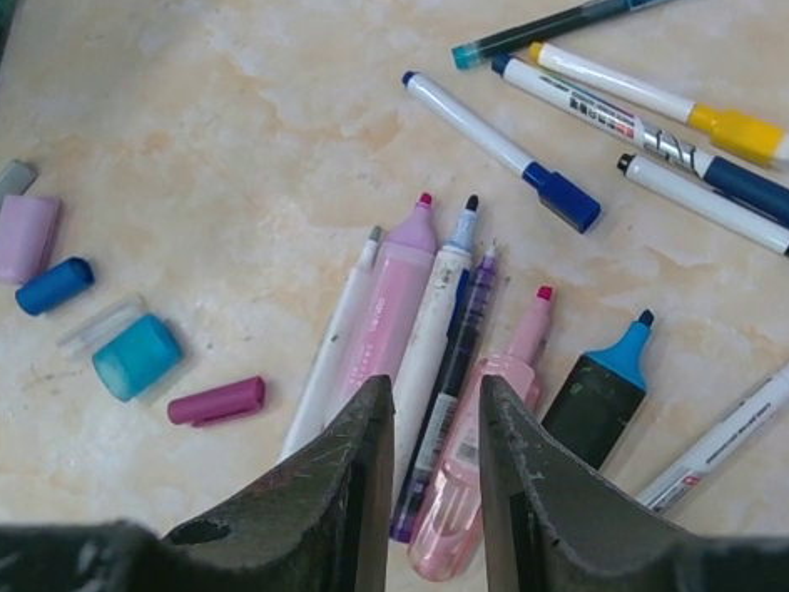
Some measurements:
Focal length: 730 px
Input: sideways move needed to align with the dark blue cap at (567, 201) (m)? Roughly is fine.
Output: 0.05 metres to the right.
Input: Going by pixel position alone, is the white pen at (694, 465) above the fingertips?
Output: No.
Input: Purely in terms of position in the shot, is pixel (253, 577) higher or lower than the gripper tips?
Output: Lower.
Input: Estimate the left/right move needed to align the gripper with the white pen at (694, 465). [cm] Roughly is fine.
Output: 9 centimetres to the right.
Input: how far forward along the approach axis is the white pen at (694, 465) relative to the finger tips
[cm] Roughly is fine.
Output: 4 centimetres.
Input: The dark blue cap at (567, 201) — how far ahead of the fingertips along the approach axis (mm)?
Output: 130 millimetres.
